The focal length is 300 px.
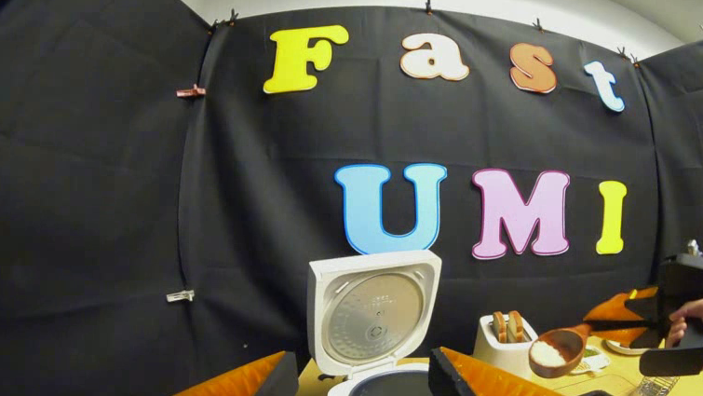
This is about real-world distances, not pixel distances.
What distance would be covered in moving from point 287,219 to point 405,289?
0.503 m

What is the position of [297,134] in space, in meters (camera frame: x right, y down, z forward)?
(-0.168, -0.226, 0.901)

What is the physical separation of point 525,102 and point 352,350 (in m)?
0.990

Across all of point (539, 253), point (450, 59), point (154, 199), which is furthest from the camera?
point (450, 59)

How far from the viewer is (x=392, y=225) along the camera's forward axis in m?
0.858

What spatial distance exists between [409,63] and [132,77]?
861mm

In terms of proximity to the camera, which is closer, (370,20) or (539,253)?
(539,253)

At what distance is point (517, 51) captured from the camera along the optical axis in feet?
2.847

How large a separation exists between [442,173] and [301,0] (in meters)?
0.981

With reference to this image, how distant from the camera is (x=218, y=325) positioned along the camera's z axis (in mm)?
832

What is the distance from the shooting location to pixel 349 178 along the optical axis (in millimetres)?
877

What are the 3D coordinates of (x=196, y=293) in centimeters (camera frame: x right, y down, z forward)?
(-50.5, 34.0, 82.2)

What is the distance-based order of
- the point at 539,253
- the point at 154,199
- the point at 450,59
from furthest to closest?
the point at 450,59
the point at 539,253
the point at 154,199

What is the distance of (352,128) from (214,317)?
2.698 ft

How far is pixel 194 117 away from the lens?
89.5cm

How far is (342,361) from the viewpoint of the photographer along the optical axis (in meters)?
0.436

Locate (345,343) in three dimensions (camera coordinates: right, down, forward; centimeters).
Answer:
(-1.0, 27.2, 43.9)

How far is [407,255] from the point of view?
470 mm

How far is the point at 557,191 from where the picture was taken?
2.672ft

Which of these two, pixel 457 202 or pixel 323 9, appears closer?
pixel 457 202

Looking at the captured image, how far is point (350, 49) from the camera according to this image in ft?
3.006

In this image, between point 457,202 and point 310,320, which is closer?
point 310,320

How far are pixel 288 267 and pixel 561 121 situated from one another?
42.75 inches
